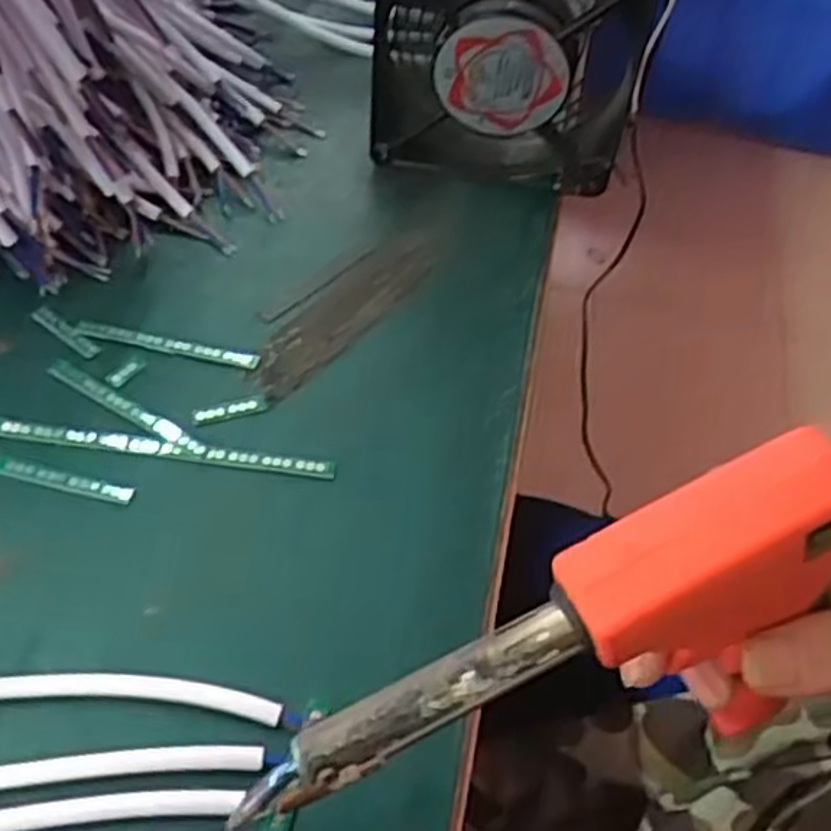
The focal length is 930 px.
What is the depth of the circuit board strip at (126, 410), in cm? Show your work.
Endpoints: (51, 364), (198, 449)
True size ~ 6.8 cm
Apparent size = sqrt((198 - 51)**2 + (449 - 364)**2) = 170 px
Depth = focal length * true size / apparent size = 930 * 6.8 / 170 = 37.2 cm
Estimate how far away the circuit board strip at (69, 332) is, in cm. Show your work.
Endpoints: (34, 310), (96, 356)
True size ~ 3.3 cm
Apparent size = sqrt((96 - 34)**2 + (356 - 310)**2) = 77 px
Depth = focal length * true size / apparent size = 930 * 3.3 / 77 = 39.9 cm
